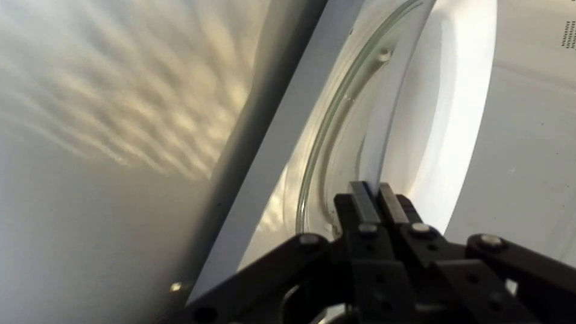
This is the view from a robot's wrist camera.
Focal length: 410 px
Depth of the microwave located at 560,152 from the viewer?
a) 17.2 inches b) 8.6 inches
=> a
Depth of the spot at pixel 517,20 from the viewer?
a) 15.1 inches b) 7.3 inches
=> a
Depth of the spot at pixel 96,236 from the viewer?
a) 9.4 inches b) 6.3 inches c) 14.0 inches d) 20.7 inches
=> a
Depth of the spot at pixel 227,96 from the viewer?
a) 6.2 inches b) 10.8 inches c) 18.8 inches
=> b
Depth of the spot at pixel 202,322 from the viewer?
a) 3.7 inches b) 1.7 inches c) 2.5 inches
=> a
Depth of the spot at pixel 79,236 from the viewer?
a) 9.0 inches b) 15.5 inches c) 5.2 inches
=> a
